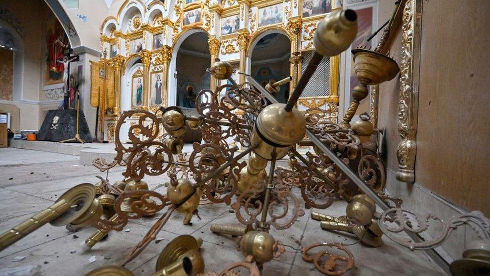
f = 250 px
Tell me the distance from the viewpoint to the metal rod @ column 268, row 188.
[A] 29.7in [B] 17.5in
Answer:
[A]
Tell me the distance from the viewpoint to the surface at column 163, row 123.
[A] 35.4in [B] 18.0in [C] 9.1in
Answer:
[A]
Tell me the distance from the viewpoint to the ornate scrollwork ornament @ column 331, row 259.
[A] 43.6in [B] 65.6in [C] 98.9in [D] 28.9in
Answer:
[D]
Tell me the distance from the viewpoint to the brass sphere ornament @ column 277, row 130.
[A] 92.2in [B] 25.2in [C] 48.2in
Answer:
[B]
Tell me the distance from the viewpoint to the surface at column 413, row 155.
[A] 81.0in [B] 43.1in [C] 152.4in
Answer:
[B]
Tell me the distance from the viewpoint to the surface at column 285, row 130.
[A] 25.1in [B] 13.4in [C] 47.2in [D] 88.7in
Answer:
[A]
